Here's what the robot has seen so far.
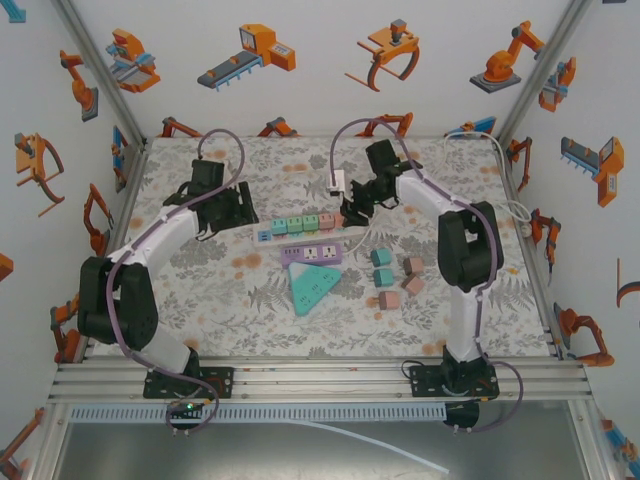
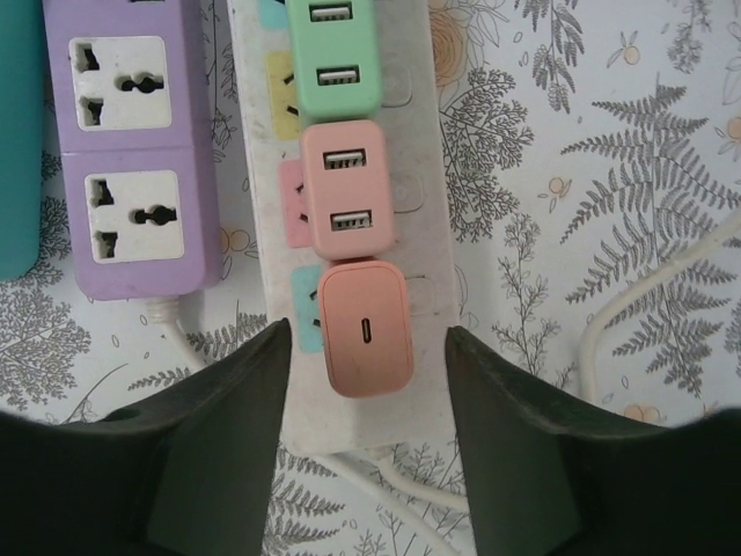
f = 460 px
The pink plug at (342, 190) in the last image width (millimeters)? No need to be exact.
25mm
